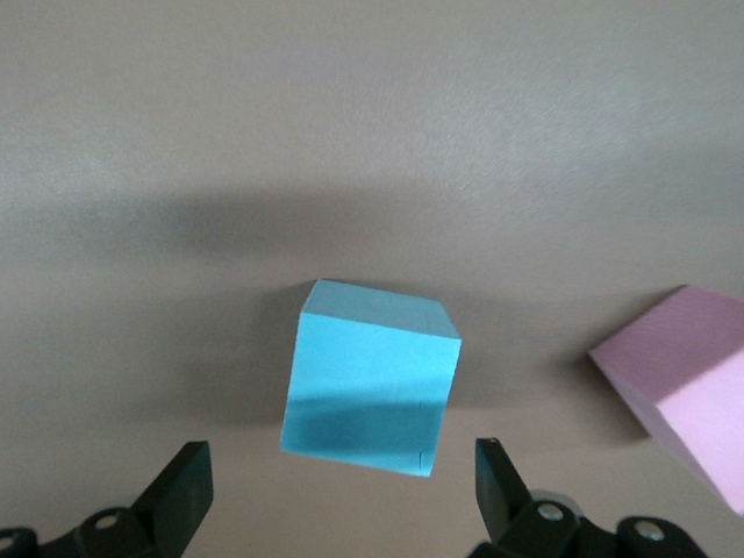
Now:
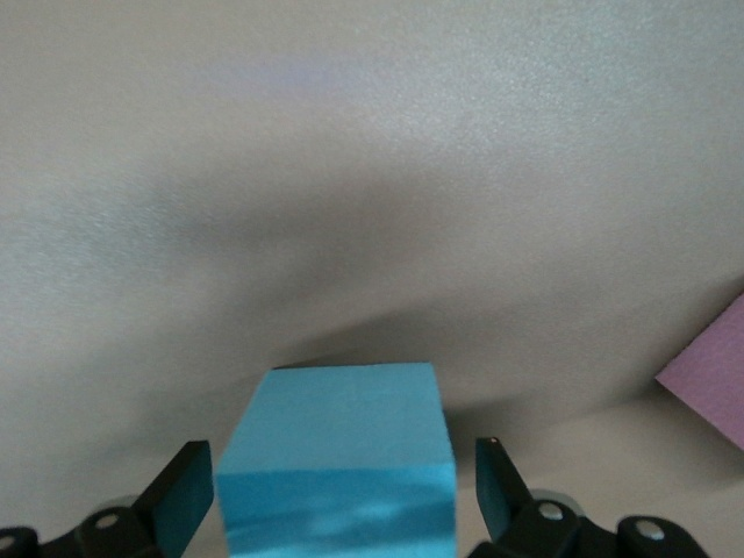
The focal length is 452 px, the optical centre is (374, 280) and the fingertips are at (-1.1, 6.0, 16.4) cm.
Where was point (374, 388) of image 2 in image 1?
[401, 303]
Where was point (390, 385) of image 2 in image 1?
[412, 304]
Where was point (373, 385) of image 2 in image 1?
[400, 301]
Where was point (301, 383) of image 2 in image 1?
[346, 290]
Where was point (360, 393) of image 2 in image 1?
[392, 303]
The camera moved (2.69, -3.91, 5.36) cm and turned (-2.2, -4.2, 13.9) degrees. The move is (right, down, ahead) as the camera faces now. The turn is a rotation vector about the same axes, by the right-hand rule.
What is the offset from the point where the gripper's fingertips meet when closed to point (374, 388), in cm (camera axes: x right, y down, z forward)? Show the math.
Match in image 1: (401, 303)
Lens distortion: small
With the camera's turn undone = (401, 303) rotated by (2.2, 4.2, -13.9) degrees = (437, 275)
Parallax in y = 275 - 388 = -113 px
Pixels from centre = 275 - 280 = -5 px
Depth = (focal length * move down - pixels from centre * move ahead) / parallax = (452 * (-3.91) - (-5) * 5.36) / (-113) = (-1767.32 - (-26.8)) / (-113) = -1740.52 / (-113) = 15.4 cm
Right of the camera = (x - centre x) * depth / focal length = (374 - 374) * 15.4 / 452 = 0.0 cm
Down from the camera = (y - centre y) * depth / focal length = (388 - 280) * 15.4 / 452 = 3.7 cm
Offset = (right, down, depth) - fingertips = (0.0, 3.7, 15.4) - (-1.1, 6.0, 16.4) = (1.1, -2.3, -1.0) cm
If I closed now, would that point be between the fingertips? no
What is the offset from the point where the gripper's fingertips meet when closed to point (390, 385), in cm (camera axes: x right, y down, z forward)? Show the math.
Match in image 1: (412, 304)
Lens distortion: small
With the camera's turn undone = (412, 304) rotated by (2.2, 4.2, -13.9) degrees = (448, 273)
Parallax in y = 273 - 385 = -112 px
Pixels from centre = 273 - 280 = -7 px
Depth = (focal length * move down - pixels from centre * move ahead) / parallax = (452 * (-3.91) - (-7) * 5.36) / (-112) = (-1767.32 - (-37.52)) / (-112) = -1729.8 / (-112) = 15.4 cm
Right of the camera = (x - centre x) * depth / focal length = (390 - 374) * 15.4 / 452 = 0.5 cm
Down from the camera = (y - centre y) * depth / focal length = (385 - 280) * 15.4 / 452 = 3.6 cm
Offset = (right, down, depth) - fingertips = (0.5, 3.6, 15.4) - (-1.1, 6.0, 16.4) = (1.6, -2.4, -1.0) cm
If I closed now, would that point be between the fingertips? no
